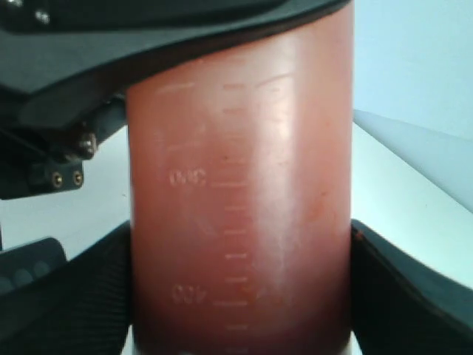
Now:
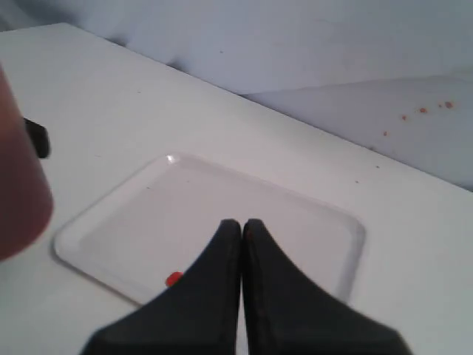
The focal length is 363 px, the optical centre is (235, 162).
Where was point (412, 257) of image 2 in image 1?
out of view
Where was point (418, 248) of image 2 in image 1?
out of view
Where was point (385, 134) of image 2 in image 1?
out of view
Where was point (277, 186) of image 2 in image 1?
hidden
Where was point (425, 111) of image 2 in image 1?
out of view
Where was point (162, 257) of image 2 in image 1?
out of view
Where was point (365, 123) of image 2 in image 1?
out of view
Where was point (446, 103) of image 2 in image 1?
out of view
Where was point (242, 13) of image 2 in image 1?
out of view
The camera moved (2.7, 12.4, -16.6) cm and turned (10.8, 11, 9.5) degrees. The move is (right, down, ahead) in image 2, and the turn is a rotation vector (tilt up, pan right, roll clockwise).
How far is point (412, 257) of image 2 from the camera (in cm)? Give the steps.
In image 1: out of view, so can't triangulate
Depth ≈ 36.0 cm
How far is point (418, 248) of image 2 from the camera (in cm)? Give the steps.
In image 1: out of view, so can't triangulate
Depth ≈ 37.0 cm
